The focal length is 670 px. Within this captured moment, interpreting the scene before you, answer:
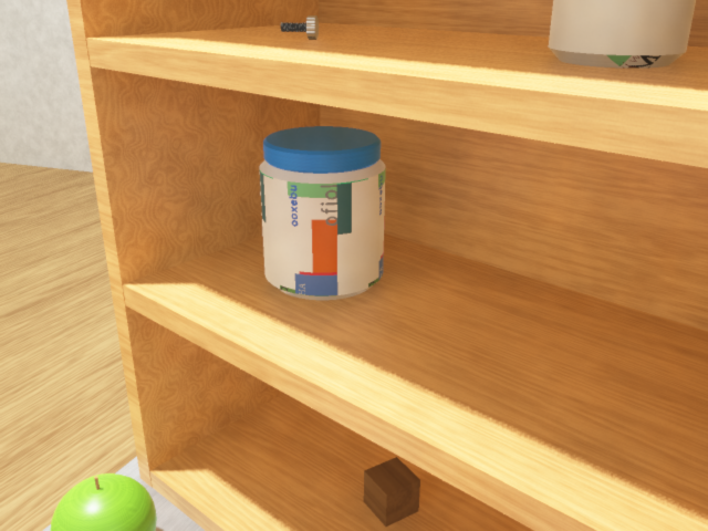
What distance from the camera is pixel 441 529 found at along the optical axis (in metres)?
0.508

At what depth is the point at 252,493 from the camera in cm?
54.2

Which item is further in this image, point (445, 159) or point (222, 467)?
point (222, 467)

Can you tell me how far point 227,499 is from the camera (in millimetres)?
536

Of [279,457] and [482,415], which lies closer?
[482,415]

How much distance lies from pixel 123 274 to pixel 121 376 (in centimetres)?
182.3

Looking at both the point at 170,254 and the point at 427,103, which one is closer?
the point at 427,103

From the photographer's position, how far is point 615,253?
46.1 cm

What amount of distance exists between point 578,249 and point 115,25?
0.350 metres

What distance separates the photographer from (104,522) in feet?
1.505

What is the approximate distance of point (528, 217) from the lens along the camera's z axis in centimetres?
49.8

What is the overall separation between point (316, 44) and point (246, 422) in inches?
14.60

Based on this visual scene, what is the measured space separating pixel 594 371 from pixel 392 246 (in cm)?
22.3

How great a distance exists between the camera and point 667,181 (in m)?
0.424

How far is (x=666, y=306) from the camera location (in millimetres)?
449

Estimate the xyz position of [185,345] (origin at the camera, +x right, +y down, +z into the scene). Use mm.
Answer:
(-140, 67, 560)

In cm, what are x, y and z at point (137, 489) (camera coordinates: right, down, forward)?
(-15.7, 16.3, 48.9)
